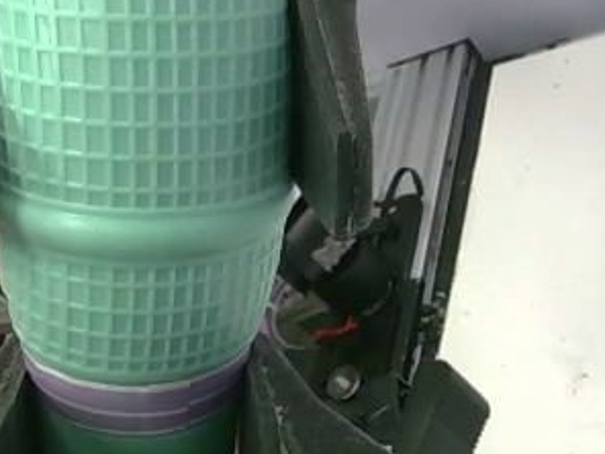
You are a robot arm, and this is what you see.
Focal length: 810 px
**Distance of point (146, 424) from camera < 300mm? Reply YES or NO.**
YES

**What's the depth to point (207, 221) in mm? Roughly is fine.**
about 100mm

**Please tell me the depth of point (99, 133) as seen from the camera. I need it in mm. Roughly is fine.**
about 94mm

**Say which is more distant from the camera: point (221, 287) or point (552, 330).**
point (552, 330)

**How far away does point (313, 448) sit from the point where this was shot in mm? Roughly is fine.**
about 89mm

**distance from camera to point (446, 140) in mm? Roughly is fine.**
about 775mm

